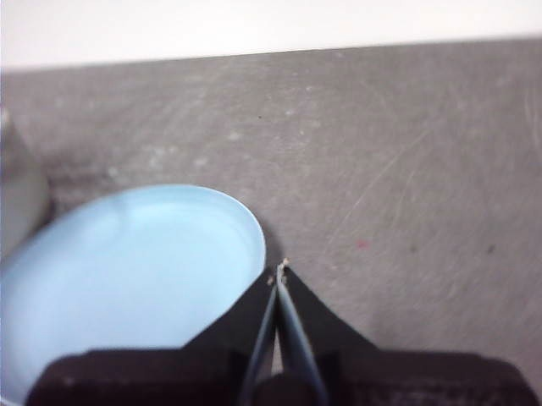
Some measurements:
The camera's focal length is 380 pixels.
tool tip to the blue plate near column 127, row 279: 20.4 centimeters
